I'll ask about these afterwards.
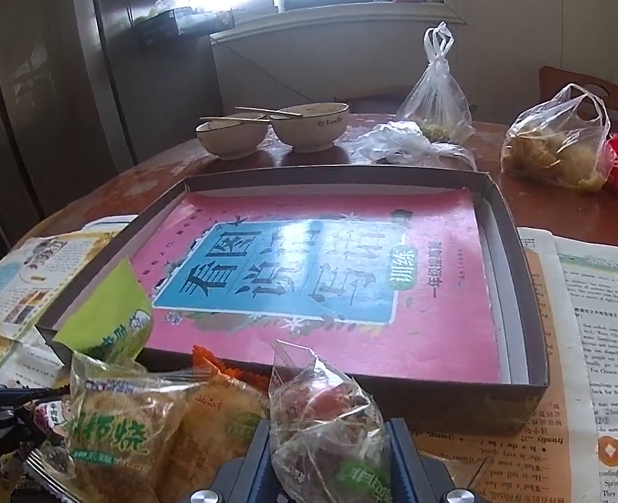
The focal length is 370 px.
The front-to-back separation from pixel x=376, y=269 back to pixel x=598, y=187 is 10cm.
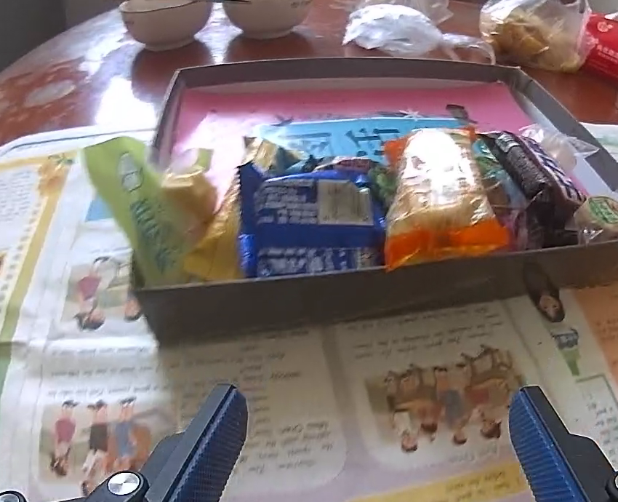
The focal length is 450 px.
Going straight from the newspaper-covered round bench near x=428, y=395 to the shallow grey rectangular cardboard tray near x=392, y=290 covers 5cm.
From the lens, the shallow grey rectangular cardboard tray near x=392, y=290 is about 20cm away.
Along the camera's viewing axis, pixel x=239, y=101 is 34cm out.
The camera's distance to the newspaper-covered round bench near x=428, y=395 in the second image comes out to 19cm.
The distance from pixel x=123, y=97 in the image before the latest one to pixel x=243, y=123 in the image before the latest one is 62cm.
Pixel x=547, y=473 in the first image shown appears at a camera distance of 11cm.
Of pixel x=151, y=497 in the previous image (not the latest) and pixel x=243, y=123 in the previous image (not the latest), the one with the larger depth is pixel x=243, y=123 in the previous image (not the latest).
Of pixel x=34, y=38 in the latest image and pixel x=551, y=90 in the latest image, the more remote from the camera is pixel x=34, y=38 in the latest image.
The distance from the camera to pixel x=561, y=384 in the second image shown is 19cm.
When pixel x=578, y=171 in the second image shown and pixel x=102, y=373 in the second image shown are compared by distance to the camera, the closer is pixel x=102, y=373 in the second image shown.
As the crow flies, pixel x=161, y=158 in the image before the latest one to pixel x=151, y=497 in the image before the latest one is 68cm.
